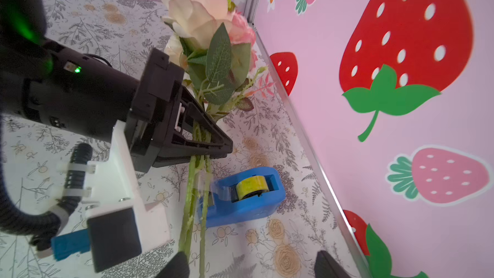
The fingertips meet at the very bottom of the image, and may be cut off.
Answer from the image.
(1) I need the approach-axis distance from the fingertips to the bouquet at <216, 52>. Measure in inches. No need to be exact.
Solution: 6 in
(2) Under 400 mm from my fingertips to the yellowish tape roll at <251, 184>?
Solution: Yes
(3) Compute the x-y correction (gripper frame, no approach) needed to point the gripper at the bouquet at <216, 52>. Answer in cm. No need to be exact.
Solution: Left 4 cm, up 9 cm
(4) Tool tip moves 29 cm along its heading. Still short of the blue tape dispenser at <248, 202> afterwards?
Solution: No
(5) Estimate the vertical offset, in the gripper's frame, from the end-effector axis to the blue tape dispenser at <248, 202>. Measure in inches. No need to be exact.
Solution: Down 3 in
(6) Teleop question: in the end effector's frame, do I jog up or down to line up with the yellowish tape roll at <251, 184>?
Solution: Down
